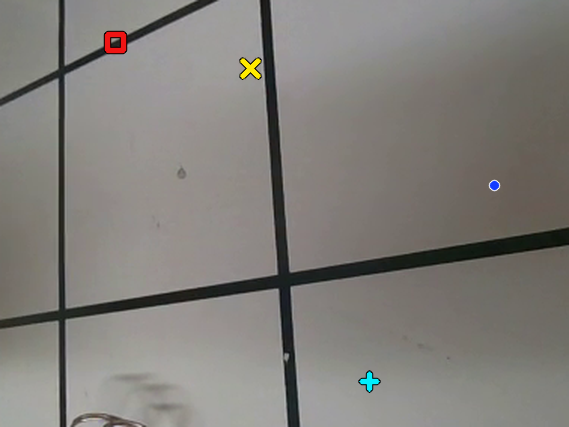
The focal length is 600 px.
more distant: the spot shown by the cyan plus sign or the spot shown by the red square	The spot shown by the red square.
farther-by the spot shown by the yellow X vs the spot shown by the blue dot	4.7 centimeters.
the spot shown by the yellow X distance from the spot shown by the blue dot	8.7 centimeters.
